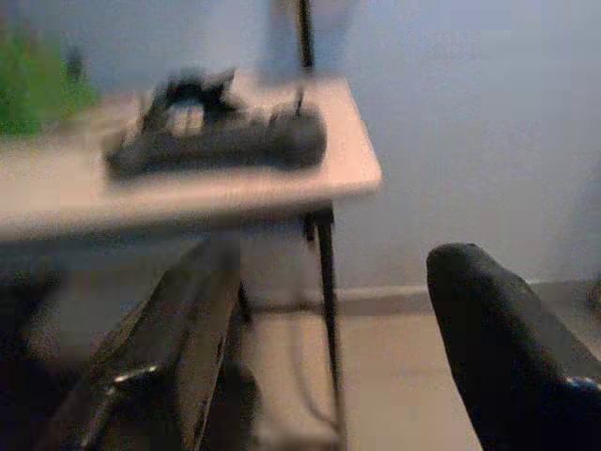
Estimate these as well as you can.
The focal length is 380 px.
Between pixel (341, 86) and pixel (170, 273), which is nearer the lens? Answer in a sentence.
Comparing pixel (170, 273) and pixel (341, 86), the smaller distance from the camera belongs to pixel (170, 273).

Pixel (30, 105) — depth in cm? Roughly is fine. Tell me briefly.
The camera's distance to pixel (30, 105) comes out to 49 centimetres.

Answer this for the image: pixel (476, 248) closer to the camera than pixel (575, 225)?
Yep

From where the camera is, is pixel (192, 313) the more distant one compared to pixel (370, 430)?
Nope

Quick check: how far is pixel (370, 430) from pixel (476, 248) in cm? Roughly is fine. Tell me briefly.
Going straight from pixel (370, 430) to pixel (476, 248) covers 90 centimetres.

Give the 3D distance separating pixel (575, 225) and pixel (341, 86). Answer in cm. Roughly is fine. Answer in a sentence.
The vector from pixel (575, 225) to pixel (341, 86) has a length of 76 centimetres.

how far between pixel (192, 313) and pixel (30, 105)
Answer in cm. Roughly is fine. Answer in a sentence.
The vector from pixel (192, 313) to pixel (30, 105) has a length of 56 centimetres.

